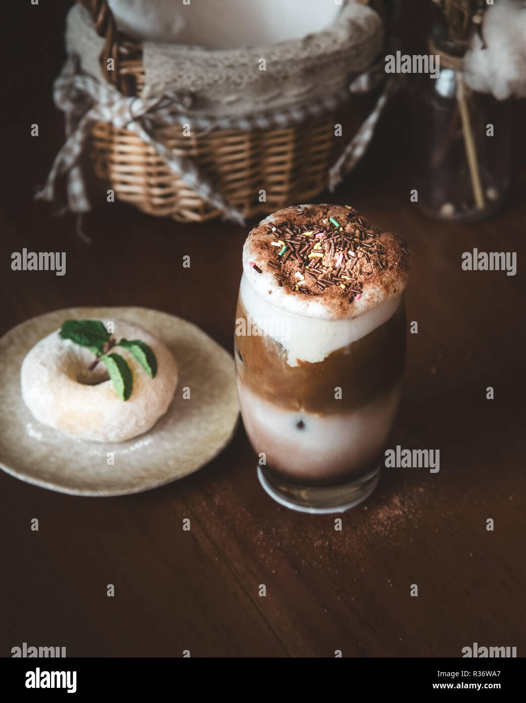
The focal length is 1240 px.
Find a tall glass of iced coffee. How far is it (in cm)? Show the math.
Pixel: (319, 352)
Edges: (317, 510), (323, 205)
Size in pixels = √((323 - 317)² + (510 - 205)²) = 305 px
Real size ≈ 14.0 cm
Distance = focal length · real size / size in pixels = 1240 · 14.0 / 305 = 56.9 cm
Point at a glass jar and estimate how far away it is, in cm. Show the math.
Pixel: (458, 144)
Edges: (447, 41), (468, 221)
Size in pixels = √((468 - 447)² + (221 - 41)²) = 181 px
Real size ≈ 11.5 cm
Distance = focal length · real size / size in pixels = 1240 · 11.5 / 181 = 78.8 cm
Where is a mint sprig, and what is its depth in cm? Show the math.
Pixel: (113, 360)
Edges: (66, 321), (154, 378)
Size in pixels = √((154 - 66)² + (378 - 321)²) = 105 px
Real size ≈ 5.4 cm
Distance = focal length · real size / size in pixels = 1240 · 5.4 / 105 = 63.8 cm
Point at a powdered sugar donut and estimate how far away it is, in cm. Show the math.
Pixel: (95, 389)
Edges: (22, 385), (174, 391)
Size in pixels = √((174 - 22)² + (391 - 385)²) = 152 px
Real size ≈ 7.8 cm
Distance = focal length · real size / size in pixels = 1240 · 7.8 / 152 = 63.6 cm
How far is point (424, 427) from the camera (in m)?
0.660
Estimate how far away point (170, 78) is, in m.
0.708
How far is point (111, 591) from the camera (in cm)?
58.7
